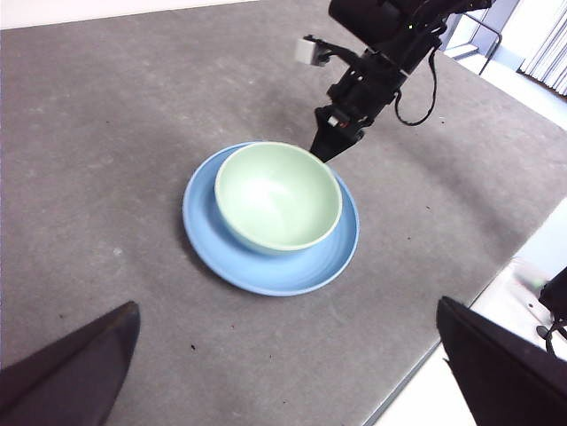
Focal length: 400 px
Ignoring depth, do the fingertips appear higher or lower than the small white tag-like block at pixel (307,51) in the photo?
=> Lower.
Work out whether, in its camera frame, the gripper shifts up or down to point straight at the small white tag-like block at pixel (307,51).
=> Up.
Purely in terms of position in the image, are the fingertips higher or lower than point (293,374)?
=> Higher.
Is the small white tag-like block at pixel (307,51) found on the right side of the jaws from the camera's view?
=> Yes.
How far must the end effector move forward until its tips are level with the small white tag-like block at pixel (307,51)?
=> 16.2in.
